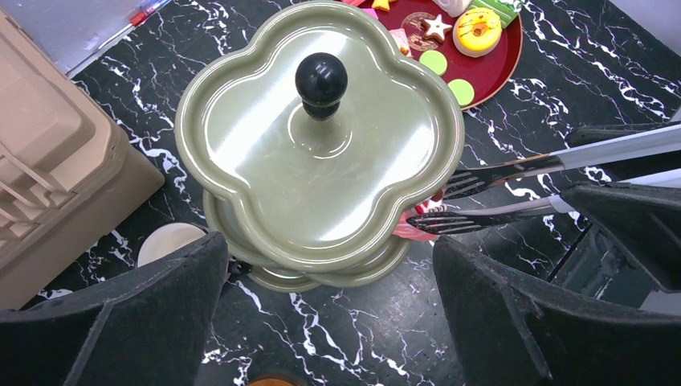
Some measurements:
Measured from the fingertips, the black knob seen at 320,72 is 8.9 cm away.
